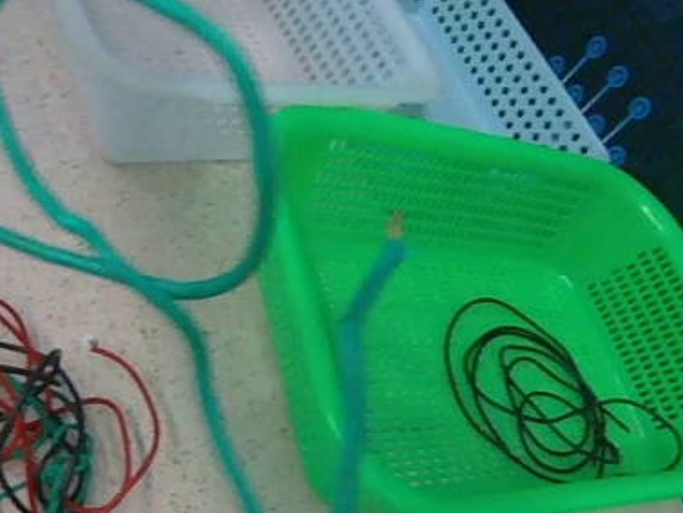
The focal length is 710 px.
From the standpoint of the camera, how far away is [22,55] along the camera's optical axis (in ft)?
1.60

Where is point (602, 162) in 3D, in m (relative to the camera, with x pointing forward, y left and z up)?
(0.583, -0.207, 0.074)

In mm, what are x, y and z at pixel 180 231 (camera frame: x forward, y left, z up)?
(463, 106, 16)

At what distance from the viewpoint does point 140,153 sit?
453 mm

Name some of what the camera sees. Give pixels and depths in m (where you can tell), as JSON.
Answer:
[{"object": "green basket", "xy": [504, 510], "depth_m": 0.326}, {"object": "black wire", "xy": [542, 390]}]

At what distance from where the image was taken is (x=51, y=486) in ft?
1.00

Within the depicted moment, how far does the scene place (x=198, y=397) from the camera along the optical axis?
39.5 centimetres

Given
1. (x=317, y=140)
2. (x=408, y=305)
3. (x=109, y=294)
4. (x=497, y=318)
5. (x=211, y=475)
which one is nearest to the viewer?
(x=211, y=475)

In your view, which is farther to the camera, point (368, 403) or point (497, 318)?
point (497, 318)

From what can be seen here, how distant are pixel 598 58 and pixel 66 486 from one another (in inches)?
22.30

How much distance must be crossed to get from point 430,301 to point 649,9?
0.32 m

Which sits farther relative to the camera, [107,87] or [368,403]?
[368,403]

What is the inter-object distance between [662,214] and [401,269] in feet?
0.73

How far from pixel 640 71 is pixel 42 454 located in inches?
21.74

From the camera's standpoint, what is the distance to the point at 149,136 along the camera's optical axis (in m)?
0.43

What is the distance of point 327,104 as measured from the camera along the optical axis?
0.44 meters

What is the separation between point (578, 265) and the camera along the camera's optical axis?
24.42 inches

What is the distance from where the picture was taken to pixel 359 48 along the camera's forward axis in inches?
22.55
